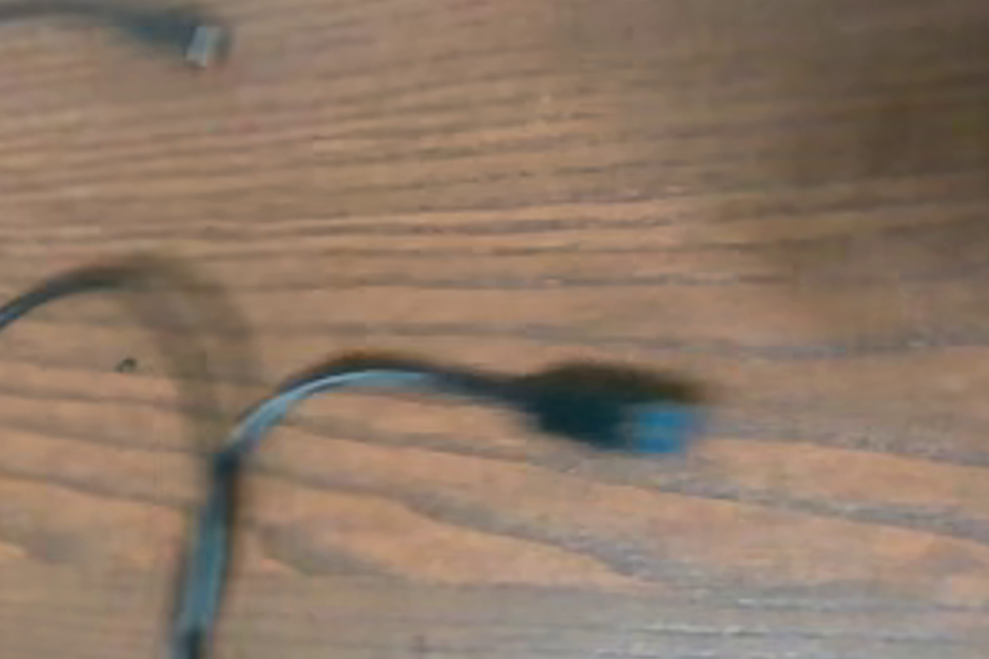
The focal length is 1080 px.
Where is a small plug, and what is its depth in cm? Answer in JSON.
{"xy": [627, 411], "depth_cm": 25.0}
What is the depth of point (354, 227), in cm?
28.2
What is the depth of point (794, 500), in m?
0.235
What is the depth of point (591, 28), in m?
0.263
